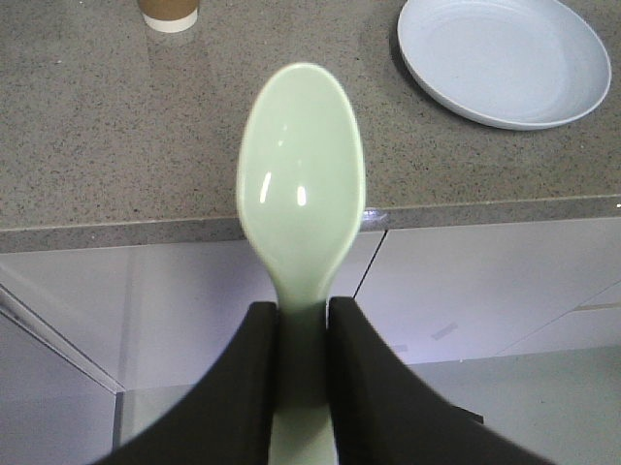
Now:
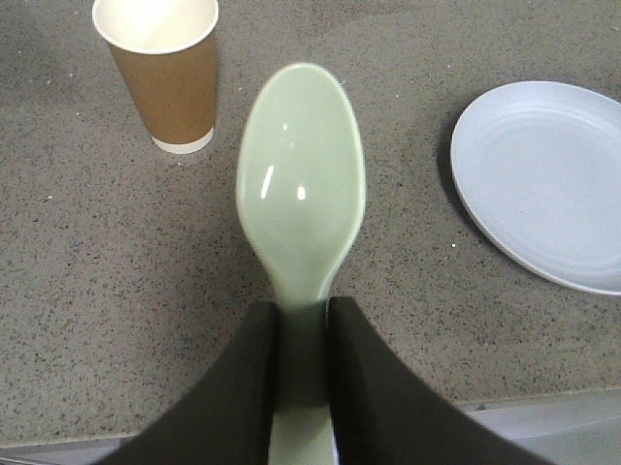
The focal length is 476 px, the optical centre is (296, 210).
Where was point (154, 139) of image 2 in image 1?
[146, 18]
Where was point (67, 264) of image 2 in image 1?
[75, 109]
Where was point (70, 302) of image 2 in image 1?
[78, 134]
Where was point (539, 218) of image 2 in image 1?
[472, 81]
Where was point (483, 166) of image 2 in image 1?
[427, 43]
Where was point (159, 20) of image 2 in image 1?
out of view
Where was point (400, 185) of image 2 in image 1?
[357, 59]
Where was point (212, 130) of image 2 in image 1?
[196, 11]
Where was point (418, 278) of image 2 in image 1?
[368, 124]
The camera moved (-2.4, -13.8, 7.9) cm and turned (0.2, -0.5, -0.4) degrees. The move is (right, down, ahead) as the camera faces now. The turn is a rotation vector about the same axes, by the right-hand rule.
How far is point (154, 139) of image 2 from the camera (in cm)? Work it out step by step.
In image 1: (146, 18)
Lens distortion: small
Without the rotation = (146, 18) rotated by (-0.2, 0.5, 0.4) degrees = (152, 19)
Disparity in y = 19 - 139 = -120 px
Pixels from centre = 19 - 210 = -191 px
Depth = (focal length × move down - pixels from centre × move ahead) / disparity = (476 × (-13.8) - (-191) × 7.9) / (-120) = (-6568.8 - (-1508.9)) / (-120) = -5059.9 / (-120) = 42.2 cm
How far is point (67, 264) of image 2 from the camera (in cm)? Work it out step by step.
In image 1: (75, 109)
Lens distortion: small
Without the rotation = (75, 109) rotated by (-0.2, 0.5, 0.4) degrees = (81, 110)
Disparity in y = 110 - 264 = -154 px
Pixels from centre = 110 - 210 = -100 px
Depth = (focal length × move down - pixels from centre × move ahead) / disparity = (476 × (-13.8) - (-100) × 7.9) / (-154) = (-6568.8 - (-790)) / (-154) = -5778.8 / (-154) = 37.5 cm
